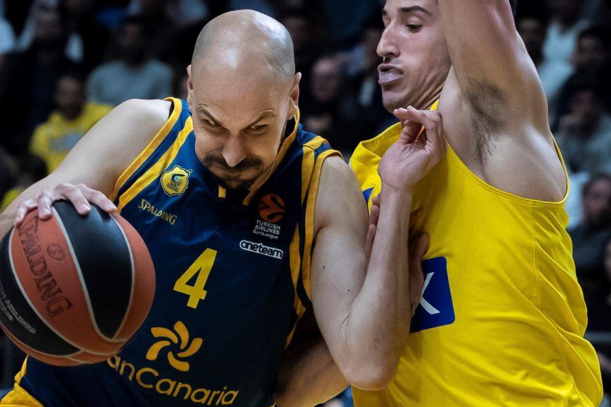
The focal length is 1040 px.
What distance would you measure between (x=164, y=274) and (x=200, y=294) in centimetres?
13

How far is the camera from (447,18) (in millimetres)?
2951

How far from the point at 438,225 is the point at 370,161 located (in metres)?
0.62

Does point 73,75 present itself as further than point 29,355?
Yes

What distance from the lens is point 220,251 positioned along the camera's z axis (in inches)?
130

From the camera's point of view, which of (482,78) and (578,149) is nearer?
(482,78)

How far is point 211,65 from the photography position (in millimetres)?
3127

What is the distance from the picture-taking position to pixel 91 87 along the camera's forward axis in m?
9.79

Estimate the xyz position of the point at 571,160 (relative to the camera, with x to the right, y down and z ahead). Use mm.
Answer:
(2084, -337, 8179)

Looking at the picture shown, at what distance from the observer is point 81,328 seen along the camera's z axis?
9.17 feet

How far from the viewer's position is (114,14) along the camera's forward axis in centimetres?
1095

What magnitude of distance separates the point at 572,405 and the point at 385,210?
2.54 ft

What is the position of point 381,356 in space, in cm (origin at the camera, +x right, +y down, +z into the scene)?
(22, 44, 302)

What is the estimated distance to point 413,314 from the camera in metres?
3.19

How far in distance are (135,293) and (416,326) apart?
87cm

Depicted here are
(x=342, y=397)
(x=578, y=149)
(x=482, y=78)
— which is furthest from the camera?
(x=578, y=149)

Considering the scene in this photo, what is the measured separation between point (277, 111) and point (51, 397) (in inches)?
48.1

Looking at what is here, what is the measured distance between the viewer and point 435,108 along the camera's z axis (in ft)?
10.9

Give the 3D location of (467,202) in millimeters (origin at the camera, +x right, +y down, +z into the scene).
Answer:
(472, -3, 3031)

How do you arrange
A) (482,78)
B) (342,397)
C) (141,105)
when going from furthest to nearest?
1. (342,397)
2. (141,105)
3. (482,78)

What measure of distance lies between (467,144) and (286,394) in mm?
1115

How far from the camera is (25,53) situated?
10382 mm

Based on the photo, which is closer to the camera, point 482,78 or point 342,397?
point 482,78
